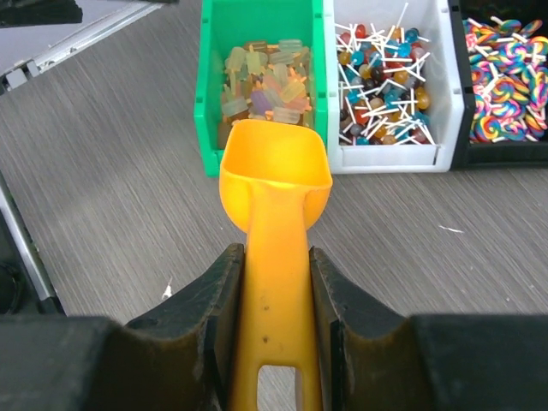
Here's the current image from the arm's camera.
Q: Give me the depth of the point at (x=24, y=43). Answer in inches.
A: 19
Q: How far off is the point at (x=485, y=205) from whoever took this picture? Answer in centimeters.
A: 37
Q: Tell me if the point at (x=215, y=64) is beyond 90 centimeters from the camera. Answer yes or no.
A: No
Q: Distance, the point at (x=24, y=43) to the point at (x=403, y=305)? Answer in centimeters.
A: 56
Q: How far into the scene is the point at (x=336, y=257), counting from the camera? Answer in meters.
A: 0.37
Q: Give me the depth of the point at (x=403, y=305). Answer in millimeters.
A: 351
